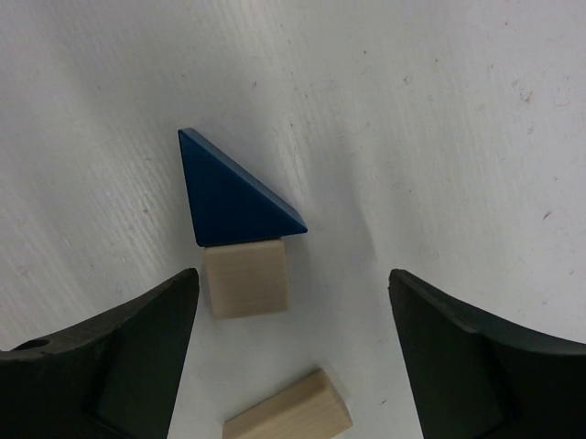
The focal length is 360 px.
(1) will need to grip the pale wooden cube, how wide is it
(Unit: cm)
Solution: 2.9
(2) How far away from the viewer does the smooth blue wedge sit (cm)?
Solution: 12.2
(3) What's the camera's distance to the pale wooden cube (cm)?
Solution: 13.1
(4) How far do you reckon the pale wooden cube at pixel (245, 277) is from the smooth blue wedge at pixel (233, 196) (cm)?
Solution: 3.0
